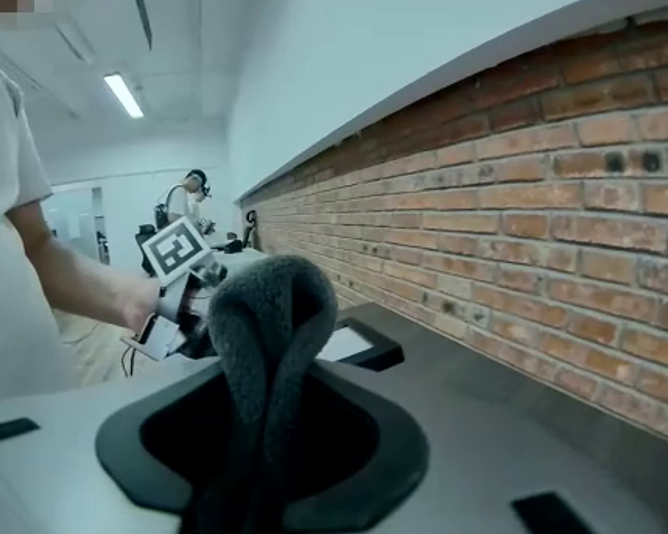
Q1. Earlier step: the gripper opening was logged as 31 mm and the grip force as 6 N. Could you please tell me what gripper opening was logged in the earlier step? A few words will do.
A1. 31 mm

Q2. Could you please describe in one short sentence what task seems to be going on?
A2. A soft, dark piece of fabric seems to be being handled over a table.

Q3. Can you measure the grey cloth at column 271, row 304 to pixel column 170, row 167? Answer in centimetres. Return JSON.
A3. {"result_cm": 450}

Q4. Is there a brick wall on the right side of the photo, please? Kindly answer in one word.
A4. Yes

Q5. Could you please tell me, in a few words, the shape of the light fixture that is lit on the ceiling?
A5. A long, thin rectangle

